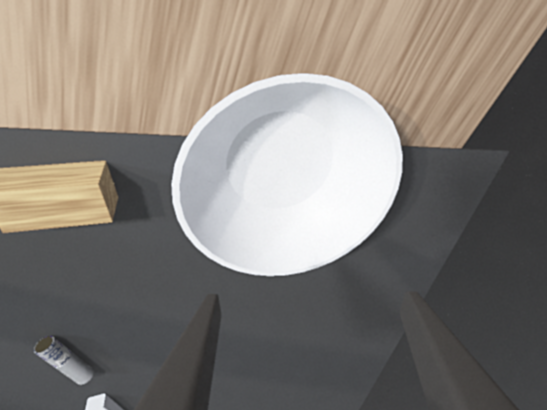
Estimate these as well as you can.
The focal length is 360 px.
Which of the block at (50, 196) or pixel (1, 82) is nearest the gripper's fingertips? The nearer one: the block at (50, 196).
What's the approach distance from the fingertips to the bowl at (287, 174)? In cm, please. 10.6 centimeters in the pointing direction.
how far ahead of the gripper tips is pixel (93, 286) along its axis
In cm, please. About 8.9 centimeters along the axis.
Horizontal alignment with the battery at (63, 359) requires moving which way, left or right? I'd say left.
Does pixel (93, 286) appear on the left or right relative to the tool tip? Pretty sure it's left.
